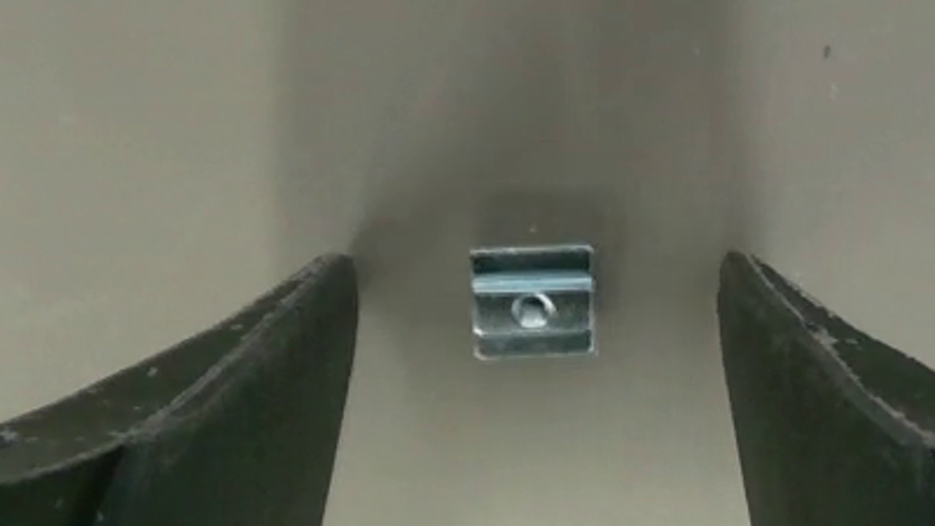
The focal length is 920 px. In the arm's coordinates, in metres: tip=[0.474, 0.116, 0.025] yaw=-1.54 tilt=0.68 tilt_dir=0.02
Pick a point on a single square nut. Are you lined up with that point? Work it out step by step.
Single square nut: at (531, 300)
Going straight down, the gripper lands at: (535, 273)
Gap right in the picture ≈ -0.001 m
Gap up in the picture ≈ -0.004 m
Picture right, in the arm's axes = (cos(yaw), sin(yaw)) = (cos(-1.54), sin(-1.54)) = (0.031, -1.000)
Picture up, in the arm's axes = (-sin(yaw), cos(yaw)) = (1.000, 0.031)
Move = gap right · picture right + gap up · picture up = -0.001 · (0.031, -1.000) + (-0.004) · (1.000, 0.031) = (-0.004, 0.001) m
New position = tip + move = (0.474, 0.116) + (-0.004, 0.001) = (0.470, 0.117) m
Length of the move = √((-0.004)² + 0.001²) = 0.004 m
Lined up (within 0.02 m)? 0.004 < 0.02, so yes
